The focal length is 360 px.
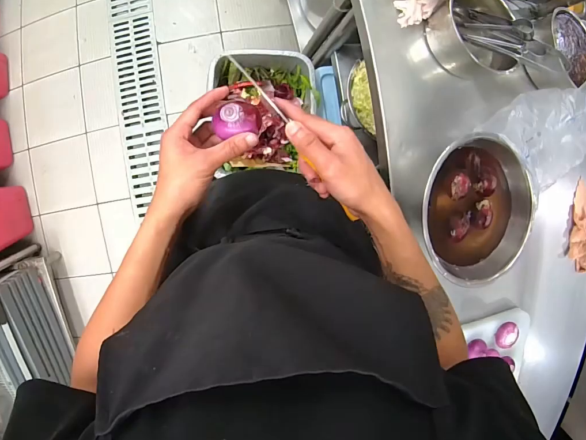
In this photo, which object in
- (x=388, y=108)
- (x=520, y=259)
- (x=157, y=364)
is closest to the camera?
(x=157, y=364)

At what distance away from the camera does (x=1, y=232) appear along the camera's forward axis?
1.007 m

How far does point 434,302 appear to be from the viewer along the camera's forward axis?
1.239ft

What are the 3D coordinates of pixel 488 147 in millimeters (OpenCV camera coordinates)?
(316, -117, 501)

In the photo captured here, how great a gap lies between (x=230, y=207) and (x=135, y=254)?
0.187 m

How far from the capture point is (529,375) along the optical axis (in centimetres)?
73.3

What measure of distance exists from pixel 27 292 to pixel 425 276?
1.310 metres

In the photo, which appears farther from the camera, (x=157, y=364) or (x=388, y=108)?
(x=388, y=108)

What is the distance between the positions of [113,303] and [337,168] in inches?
10.63

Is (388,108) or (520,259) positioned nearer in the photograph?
(388,108)

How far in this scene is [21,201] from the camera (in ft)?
3.952

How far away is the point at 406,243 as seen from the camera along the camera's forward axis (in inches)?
14.44

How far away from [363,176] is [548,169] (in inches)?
18.00

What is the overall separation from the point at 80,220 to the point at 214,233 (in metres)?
1.157

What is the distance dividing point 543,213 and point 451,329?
48.4 cm

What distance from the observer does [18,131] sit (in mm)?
1204

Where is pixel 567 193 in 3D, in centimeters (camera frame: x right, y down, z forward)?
(64.5, -7.2, 64.5)

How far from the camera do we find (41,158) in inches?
49.28

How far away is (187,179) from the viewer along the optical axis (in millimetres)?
349

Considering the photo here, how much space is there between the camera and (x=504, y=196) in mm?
582

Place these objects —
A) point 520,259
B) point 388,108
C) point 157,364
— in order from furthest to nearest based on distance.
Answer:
point 520,259
point 388,108
point 157,364

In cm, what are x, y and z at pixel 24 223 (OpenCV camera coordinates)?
(-112.1, -0.2, 119.5)
